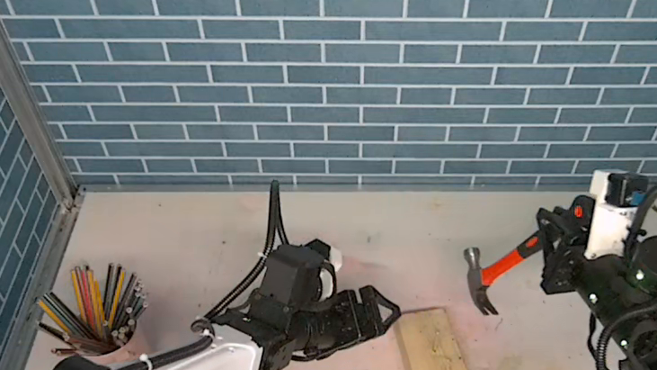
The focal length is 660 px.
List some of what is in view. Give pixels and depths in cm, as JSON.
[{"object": "red-handled claw hammer", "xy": [480, 276], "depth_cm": 91.8}, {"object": "pink pencil cup", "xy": [90, 345], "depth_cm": 86.5}]
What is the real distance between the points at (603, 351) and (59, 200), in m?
1.03
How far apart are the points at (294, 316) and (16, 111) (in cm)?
66.5
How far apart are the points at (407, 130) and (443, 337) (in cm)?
39.9
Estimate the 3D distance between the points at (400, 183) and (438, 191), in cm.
8.9
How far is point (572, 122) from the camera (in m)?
1.11
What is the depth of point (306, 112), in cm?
115.0
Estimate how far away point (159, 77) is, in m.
1.07
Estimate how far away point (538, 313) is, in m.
1.07
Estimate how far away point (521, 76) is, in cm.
107.0
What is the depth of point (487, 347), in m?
1.04
